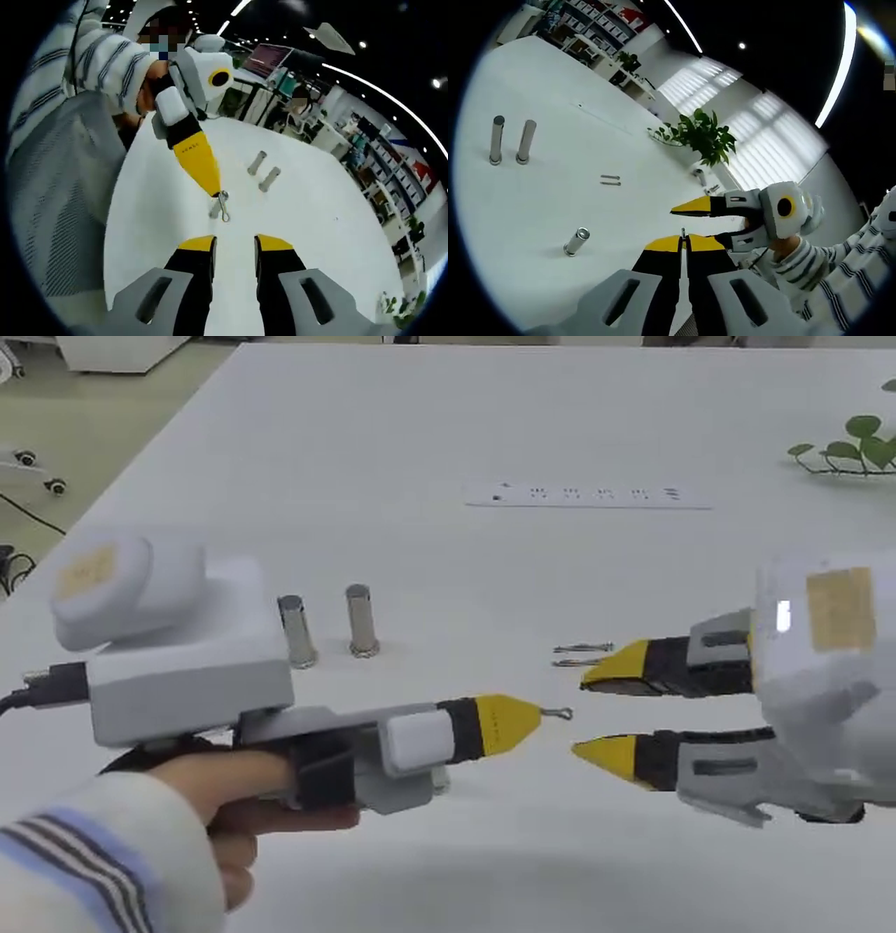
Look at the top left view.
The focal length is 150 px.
The estimated depth of point <289, 289> from the camera is 44 mm.
From the lens, point <226, 286> is about 168 mm away.
Judging by eye, point <125, 117> is 495 mm from the camera.
The distance between the lens and point <184, 194> is 259 mm.
In this image, the depth of point <160, 236> is roughly 189 mm.
Measured from the camera, point <251, 150> is 462 mm away.
